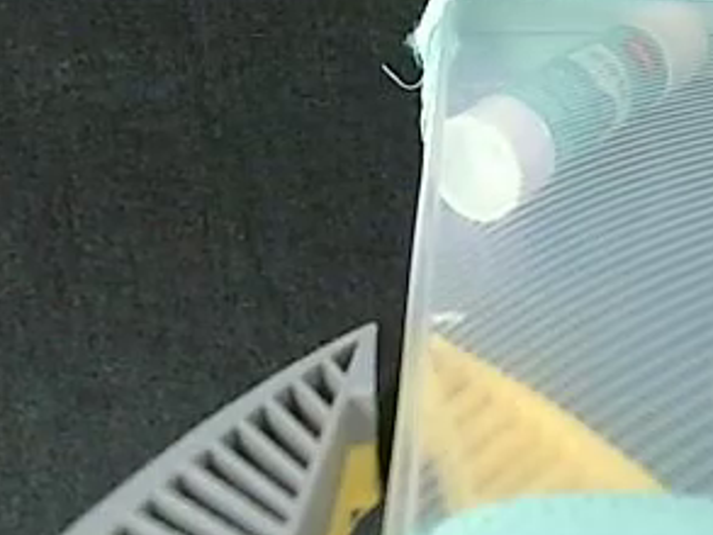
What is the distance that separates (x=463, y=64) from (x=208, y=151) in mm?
64

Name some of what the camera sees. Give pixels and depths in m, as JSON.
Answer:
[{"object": "white-capped tube", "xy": [539, 125], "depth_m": 0.208}]

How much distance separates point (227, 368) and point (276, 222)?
3.8 centimetres

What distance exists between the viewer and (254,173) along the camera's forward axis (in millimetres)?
256

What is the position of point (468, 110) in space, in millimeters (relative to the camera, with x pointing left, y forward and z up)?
(-22, 220, 32)

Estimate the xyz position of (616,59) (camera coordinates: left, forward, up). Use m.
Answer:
(-0.051, 0.213, 0.041)

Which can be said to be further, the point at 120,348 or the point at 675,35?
the point at 120,348

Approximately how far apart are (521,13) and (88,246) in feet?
0.38

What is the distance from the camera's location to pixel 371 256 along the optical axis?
0.26 meters

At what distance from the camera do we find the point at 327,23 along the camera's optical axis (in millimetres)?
244

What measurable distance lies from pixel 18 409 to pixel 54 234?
46 millimetres

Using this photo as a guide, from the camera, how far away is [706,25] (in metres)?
0.22

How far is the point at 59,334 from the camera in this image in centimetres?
27.3

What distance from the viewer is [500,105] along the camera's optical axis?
21.4 cm

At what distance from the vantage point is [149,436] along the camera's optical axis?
0.28m

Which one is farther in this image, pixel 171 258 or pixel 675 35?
pixel 171 258

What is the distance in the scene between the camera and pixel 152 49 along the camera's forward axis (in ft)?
0.82
